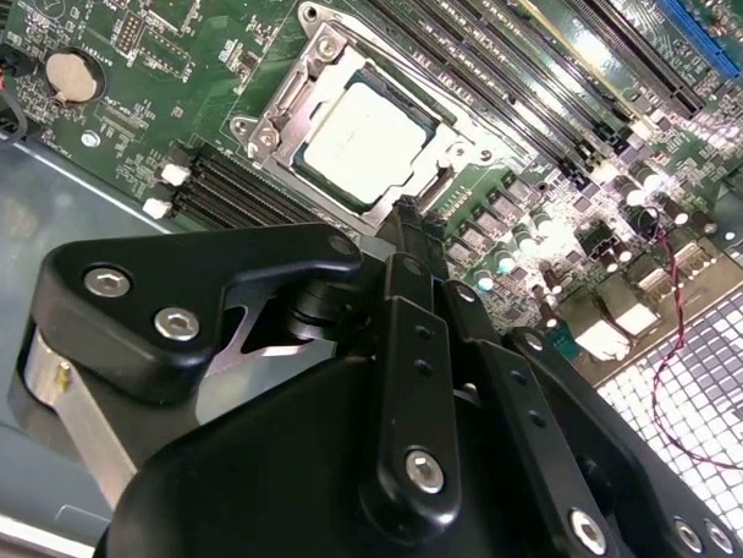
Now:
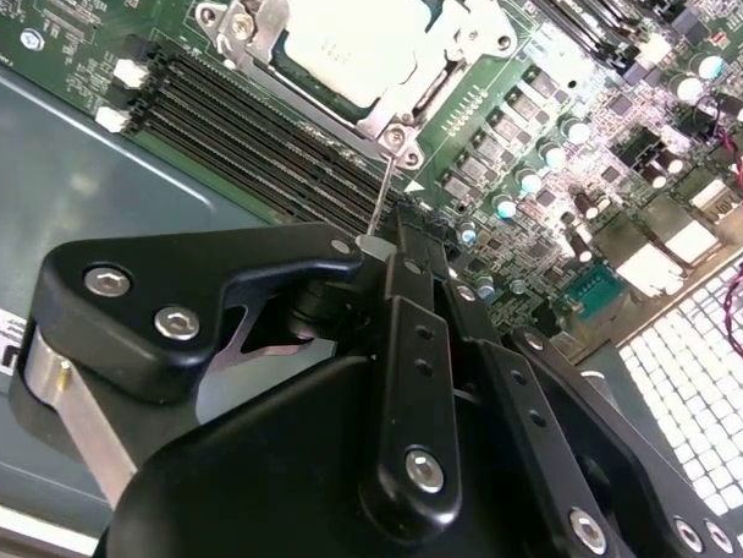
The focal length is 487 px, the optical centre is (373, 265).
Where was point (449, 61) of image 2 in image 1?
[440, 168]
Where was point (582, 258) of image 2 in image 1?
[548, 324]
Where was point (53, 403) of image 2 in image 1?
on the gripper
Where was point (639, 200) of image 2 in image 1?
[598, 277]
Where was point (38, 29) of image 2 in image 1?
[96, 131]
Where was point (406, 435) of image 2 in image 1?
on the gripper
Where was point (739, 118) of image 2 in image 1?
[676, 221]
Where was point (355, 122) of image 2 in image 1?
[360, 214]
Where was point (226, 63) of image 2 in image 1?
[254, 163]
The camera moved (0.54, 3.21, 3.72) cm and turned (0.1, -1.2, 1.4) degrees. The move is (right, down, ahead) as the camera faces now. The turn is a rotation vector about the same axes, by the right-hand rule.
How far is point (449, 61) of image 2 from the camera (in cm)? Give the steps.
Same point in image 1: (440, 168)
Lens distortion: small
With the camera's turn undone = (440, 168) rotated by (-0.1, 1.2, -1.4) degrees = (448, 167)
Shift in y = 167 − 61 = 106 px
Pixels from centre = 167 − 265 = -98 px
Depth = (focal length × move down − pixels from centre × move ahead) ÷ shift = (487 × 3.21 − (-98) × 3.72) ÷ 106 = (1563.27 − (-364.56)) ÷ 106 = 1927.83 ÷ 106 = 18.2 cm
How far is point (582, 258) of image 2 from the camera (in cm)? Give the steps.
Same point in image 1: (548, 324)
Lens distortion: small
With the camera's turn undone = (548, 324) rotated by (-0.1, 1.2, -1.4) degrees = (561, 321)
Shift in y = 321 − 258 = 63 px
Pixels from centre = 321 − 265 = 56 px
Depth = (focal length × move down − pixels from centre × move ahead) ÷ shift = (487 × 3.21 − 56 × 3.72) ÷ 63 = (1563.27 − 208.32) ÷ 63 = 1354.95 ÷ 63 = 21.5 cm
